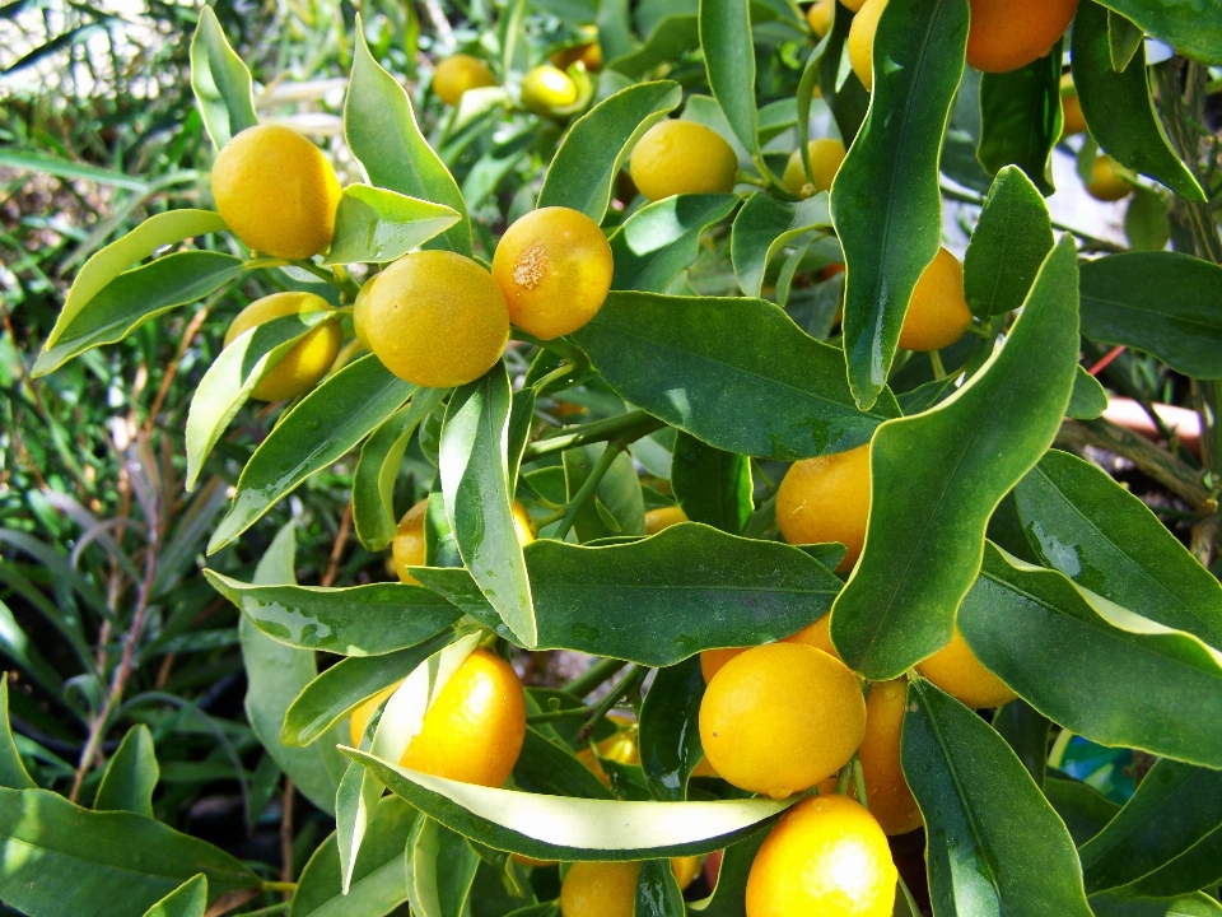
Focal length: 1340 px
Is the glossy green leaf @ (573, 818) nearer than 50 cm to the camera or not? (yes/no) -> yes
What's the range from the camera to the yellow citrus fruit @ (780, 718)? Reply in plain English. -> Depth: 22.1 cm.
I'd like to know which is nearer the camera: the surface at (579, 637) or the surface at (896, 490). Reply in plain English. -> The surface at (896, 490) is nearer the lens.
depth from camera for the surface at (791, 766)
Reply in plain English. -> 22.3 cm from the camera.
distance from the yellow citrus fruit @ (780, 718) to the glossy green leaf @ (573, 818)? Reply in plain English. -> roughly 3.8 cm
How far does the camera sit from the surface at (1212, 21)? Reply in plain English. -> It's 23.4 cm away.
